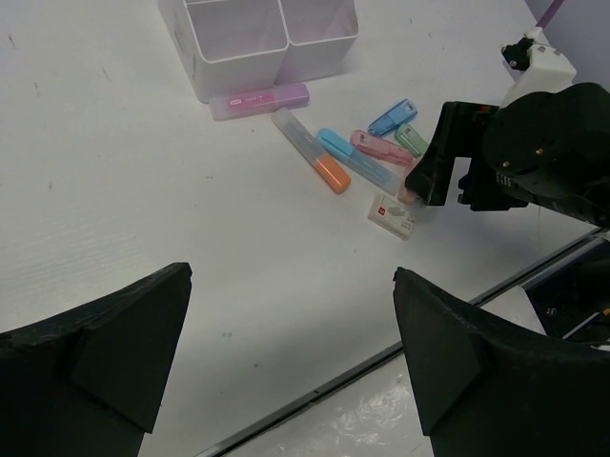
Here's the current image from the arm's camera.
The distance between the lens and the white eraser located at (386, 213) is 16.9 in.
The orange-tipped marker located at (335, 176) lies roughly 11.3 in from the fingertips.
Compared with the fingertips, the white eraser located at (386, 213) sits off to the side by 3.8 in right.
